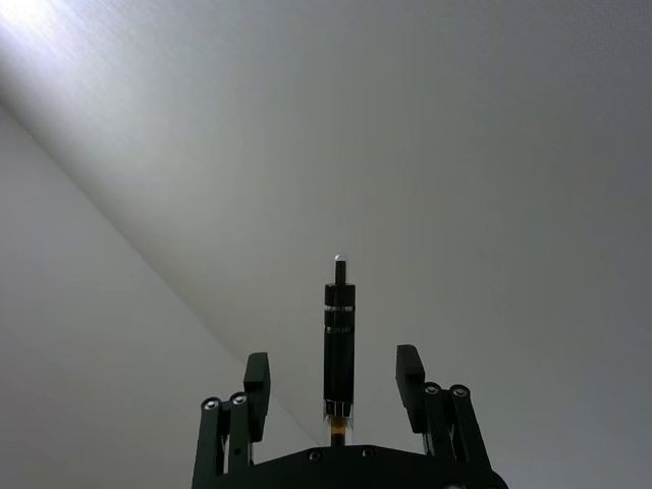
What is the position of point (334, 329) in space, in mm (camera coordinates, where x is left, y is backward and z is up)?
(-4, -143, -30)

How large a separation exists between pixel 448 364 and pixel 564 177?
24.0 centimetres

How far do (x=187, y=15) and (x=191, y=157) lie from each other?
179 millimetres

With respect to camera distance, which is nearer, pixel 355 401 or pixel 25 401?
pixel 355 401

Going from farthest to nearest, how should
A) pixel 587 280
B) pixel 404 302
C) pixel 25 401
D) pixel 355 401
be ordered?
pixel 25 401
pixel 355 401
pixel 404 302
pixel 587 280

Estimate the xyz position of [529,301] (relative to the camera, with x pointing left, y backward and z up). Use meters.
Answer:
(-0.158, -0.308, -0.043)

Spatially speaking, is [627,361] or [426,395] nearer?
[426,395]

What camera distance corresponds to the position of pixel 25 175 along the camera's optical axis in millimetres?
872

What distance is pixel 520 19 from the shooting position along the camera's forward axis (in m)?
0.210

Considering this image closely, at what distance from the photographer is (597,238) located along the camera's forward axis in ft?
0.814

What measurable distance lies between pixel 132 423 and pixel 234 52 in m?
0.668

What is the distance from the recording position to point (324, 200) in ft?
1.304

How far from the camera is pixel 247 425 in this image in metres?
0.127

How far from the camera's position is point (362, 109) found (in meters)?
0.308

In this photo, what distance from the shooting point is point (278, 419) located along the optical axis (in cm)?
81.7

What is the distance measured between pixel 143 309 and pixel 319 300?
0.480 metres

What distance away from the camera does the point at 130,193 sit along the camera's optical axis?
2.347 feet

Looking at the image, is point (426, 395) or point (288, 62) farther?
point (288, 62)

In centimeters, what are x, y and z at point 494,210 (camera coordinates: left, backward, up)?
(-12.1, -28.4, 2.4)

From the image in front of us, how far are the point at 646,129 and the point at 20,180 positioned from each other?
1.056 meters

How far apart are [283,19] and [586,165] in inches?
9.30

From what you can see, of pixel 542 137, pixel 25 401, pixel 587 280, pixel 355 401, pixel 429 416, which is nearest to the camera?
pixel 429 416

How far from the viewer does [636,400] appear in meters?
0.296
